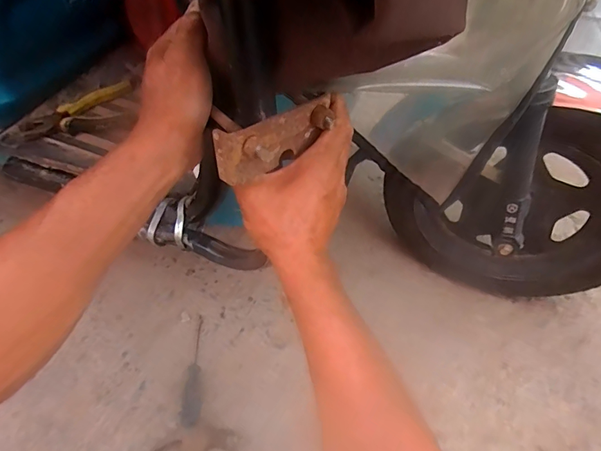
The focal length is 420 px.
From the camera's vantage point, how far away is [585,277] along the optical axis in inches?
29.48

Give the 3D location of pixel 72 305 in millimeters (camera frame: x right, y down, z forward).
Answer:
(-169, 59, 311)

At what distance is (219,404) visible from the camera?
0.680 meters

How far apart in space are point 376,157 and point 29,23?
1.792 ft

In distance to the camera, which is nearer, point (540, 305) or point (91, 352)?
point (91, 352)

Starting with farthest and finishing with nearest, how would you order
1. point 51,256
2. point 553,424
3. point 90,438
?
point 553,424
point 90,438
point 51,256

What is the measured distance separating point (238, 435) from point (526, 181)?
570 mm

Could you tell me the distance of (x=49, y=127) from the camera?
63.3cm

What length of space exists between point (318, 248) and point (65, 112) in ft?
1.693

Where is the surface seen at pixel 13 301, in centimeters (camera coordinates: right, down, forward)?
(-19.3, 5.1, 28.3)

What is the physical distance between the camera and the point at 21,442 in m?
0.629

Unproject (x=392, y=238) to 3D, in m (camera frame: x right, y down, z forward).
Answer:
(0.218, 0.031, 0.994)

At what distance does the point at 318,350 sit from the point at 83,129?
21.00 inches

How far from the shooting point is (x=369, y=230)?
3.286ft

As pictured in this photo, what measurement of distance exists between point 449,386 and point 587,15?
1.018 m

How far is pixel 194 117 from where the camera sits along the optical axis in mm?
324

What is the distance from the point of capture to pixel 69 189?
11.86 inches

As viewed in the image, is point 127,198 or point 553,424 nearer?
point 127,198

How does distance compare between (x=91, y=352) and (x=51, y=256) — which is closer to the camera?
(x=51, y=256)

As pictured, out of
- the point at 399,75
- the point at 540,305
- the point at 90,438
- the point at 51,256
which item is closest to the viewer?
the point at 51,256

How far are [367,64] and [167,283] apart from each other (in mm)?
653

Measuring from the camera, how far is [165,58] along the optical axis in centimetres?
31.6

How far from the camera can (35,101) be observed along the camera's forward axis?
0.668 m
